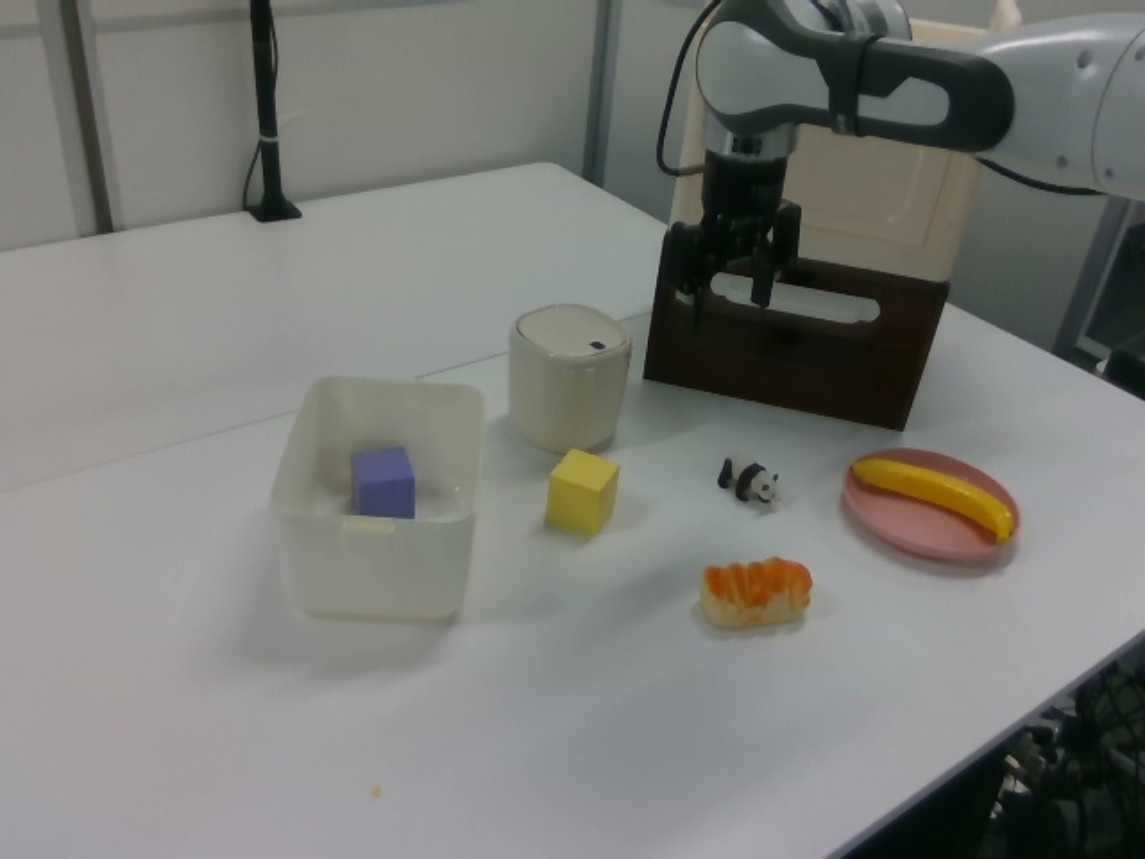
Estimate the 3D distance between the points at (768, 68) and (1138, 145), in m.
0.255
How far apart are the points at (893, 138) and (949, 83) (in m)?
0.054
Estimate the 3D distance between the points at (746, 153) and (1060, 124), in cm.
31.7
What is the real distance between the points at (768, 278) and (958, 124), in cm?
38.8
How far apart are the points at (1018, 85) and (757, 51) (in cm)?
18.8
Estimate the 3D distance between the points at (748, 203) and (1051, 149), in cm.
32.7
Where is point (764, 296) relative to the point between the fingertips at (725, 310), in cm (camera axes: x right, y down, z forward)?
4.1, -1.6, 1.2
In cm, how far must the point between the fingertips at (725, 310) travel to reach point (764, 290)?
4.7
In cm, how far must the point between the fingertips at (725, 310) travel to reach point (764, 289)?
4.7
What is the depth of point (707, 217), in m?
1.008
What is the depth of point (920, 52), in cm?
71.4
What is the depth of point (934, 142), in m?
0.718
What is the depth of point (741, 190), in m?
0.975
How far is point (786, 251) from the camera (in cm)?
107.6
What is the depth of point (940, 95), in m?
0.702
